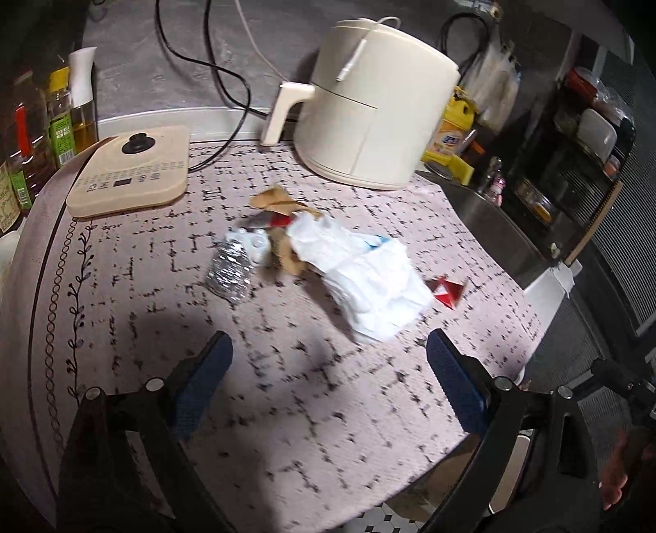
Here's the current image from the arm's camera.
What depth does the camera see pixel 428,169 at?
60.6 centimeters, roughly.
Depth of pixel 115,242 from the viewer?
About 19.2 centimeters.
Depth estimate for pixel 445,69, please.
Pixel 445,69 sits about 24.6 centimeters away.
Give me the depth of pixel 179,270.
Somewhere near 20.1 centimeters.
